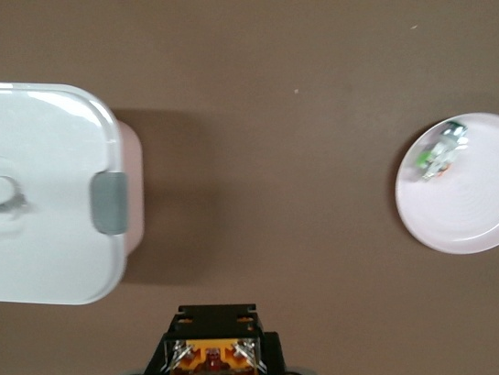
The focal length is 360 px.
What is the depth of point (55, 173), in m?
0.369
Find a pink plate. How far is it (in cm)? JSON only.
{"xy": [488, 206], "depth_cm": 47.8}
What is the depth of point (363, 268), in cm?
51.2
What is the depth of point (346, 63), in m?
0.465
